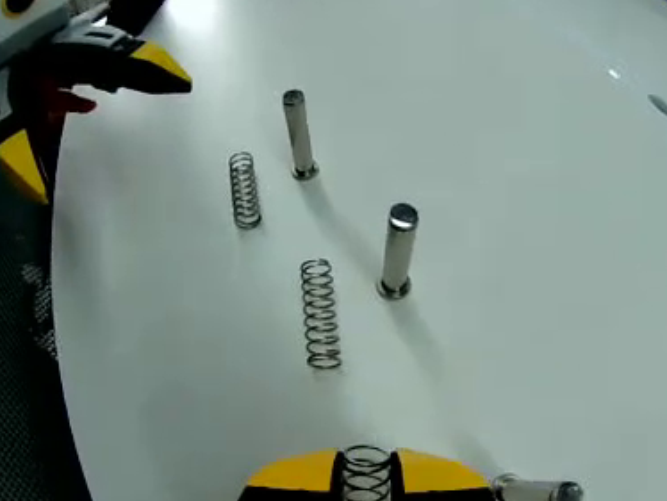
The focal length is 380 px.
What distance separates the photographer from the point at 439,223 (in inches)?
8.15

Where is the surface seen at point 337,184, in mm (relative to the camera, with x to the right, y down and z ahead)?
(2, -40, 227)

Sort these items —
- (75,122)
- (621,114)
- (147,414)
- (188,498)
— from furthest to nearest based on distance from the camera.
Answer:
1. (75,122)
2. (621,114)
3. (147,414)
4. (188,498)

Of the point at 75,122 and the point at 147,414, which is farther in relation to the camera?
the point at 75,122

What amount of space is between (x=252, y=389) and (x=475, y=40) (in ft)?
1.247

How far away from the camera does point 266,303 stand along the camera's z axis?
0.617 feet

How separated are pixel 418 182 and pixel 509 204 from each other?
0.058 meters

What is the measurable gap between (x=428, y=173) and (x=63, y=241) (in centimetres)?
26.1

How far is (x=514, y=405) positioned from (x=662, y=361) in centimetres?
10.6

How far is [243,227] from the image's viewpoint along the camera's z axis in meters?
0.214

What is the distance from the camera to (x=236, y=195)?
0.737 feet

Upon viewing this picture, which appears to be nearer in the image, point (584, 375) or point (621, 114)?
point (584, 375)

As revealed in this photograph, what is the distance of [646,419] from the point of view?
0.133 metres

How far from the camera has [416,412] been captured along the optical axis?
15.4cm

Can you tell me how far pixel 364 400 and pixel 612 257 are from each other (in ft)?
0.572

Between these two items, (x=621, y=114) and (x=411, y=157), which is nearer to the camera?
(x=411, y=157)

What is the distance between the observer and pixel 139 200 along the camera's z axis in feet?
0.773

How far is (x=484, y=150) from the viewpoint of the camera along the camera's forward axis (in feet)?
0.781

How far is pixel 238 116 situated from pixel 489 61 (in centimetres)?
23.6

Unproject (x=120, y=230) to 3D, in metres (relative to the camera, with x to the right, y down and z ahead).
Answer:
(-0.143, -0.015, 0.223)

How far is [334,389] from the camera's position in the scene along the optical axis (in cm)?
16.3

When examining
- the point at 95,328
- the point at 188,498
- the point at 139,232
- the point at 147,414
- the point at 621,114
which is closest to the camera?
the point at 188,498

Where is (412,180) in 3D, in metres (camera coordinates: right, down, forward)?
(0.048, -0.043, 0.225)
